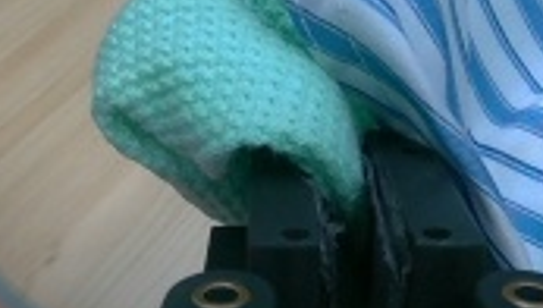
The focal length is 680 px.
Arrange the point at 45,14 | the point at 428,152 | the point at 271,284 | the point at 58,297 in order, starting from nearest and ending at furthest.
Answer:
the point at 271,284, the point at 428,152, the point at 58,297, the point at 45,14

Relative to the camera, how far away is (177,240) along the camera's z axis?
0.272 m

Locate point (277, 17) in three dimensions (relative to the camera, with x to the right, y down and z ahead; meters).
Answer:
(0.001, -0.019, 0.099)

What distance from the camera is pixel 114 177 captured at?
0.294 metres

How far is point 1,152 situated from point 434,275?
0.269 m

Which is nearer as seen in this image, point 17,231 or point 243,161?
point 243,161

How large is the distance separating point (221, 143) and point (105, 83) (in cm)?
1.9

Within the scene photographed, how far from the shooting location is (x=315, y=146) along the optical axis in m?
0.094

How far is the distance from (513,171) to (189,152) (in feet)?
0.167

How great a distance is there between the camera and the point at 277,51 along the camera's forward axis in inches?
3.80

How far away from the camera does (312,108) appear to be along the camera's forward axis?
9.5 cm

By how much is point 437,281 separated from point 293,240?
0.018 m

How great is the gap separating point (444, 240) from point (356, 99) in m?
0.033

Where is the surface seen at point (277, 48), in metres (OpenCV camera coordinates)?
(0.001, -0.015, 0.097)

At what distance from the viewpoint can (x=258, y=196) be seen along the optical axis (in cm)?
9.1

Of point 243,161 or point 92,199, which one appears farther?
point 92,199

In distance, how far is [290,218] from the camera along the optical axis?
0.086 metres

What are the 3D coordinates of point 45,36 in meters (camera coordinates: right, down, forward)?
(-0.112, -0.058, 0.347)

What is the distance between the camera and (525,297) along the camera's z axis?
74 mm

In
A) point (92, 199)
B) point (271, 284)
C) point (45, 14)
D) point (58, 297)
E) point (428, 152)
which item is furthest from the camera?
point (45, 14)

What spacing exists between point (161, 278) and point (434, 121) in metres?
0.186

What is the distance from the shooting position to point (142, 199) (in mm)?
285
